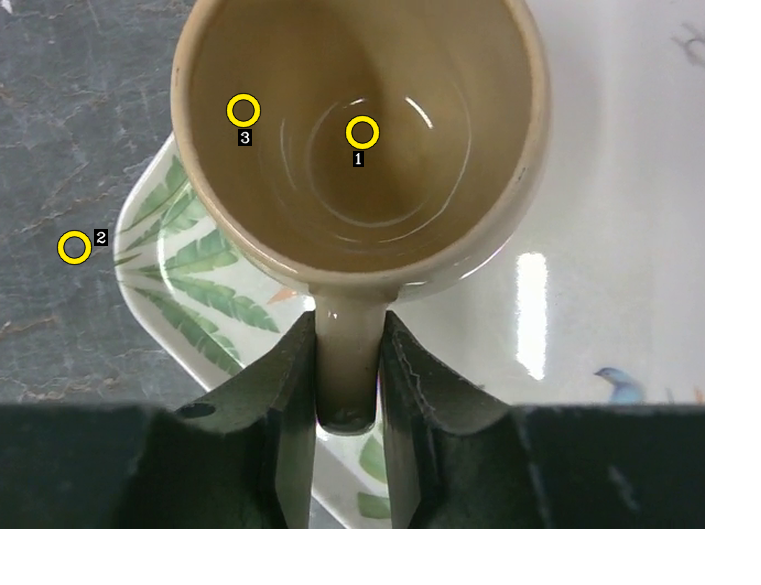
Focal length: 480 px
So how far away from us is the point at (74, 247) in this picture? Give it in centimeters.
23.7
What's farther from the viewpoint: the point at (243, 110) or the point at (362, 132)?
point at (362, 132)
